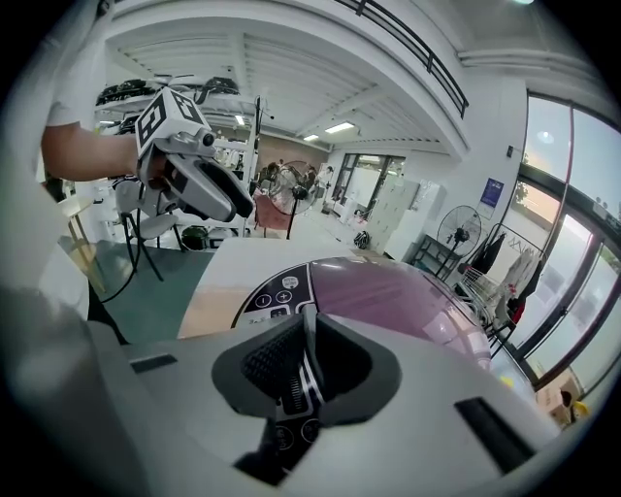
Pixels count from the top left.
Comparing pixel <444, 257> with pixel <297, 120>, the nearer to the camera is pixel <444, 257>.
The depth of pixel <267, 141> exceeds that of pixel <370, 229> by 1.3 m.
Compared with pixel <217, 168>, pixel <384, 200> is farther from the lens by 3.0 m.
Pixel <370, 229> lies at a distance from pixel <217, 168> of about 3.7 m.
